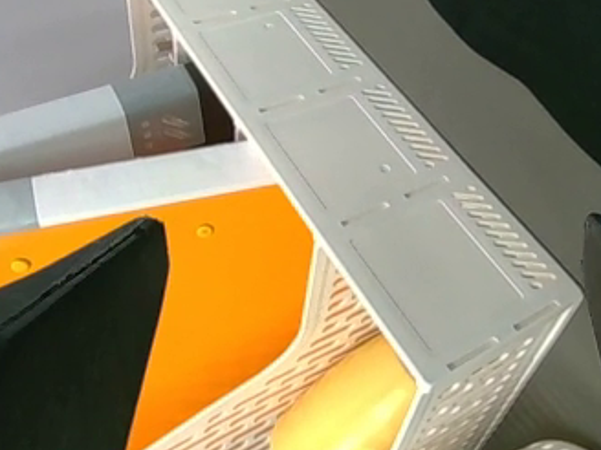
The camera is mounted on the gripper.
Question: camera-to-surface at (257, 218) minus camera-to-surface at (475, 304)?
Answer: about 2.6 inches

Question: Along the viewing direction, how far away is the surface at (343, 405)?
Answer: about 16.6 inches

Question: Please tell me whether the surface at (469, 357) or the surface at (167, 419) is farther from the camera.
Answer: the surface at (167, 419)

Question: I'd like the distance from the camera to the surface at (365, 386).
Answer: about 16.5 inches

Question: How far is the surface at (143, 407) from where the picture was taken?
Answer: about 17.3 inches

